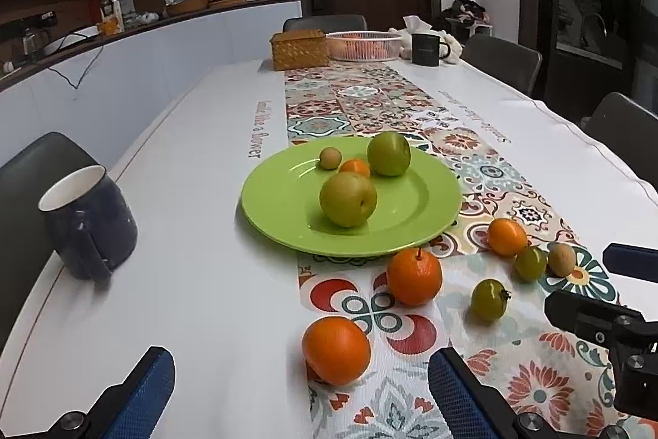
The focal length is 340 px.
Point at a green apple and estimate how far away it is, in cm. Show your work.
Position in the image: (349, 194)
Edge pixels: (322, 186), (373, 211)
Size in the image = sqrt((373 - 322)^2 + (211 - 186)^2) = 57 px
True size ≈ 4.9 cm
Distance = focal length * true size / size in the image = 340 * 4.9 / 57 = 29.2 cm
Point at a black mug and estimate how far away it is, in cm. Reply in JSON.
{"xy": [89, 224], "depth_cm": 26.6}
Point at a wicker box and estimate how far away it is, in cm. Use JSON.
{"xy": [297, 48], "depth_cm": 84.4}
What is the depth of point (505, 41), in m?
0.73
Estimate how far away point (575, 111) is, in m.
1.62
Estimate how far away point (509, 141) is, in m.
0.44
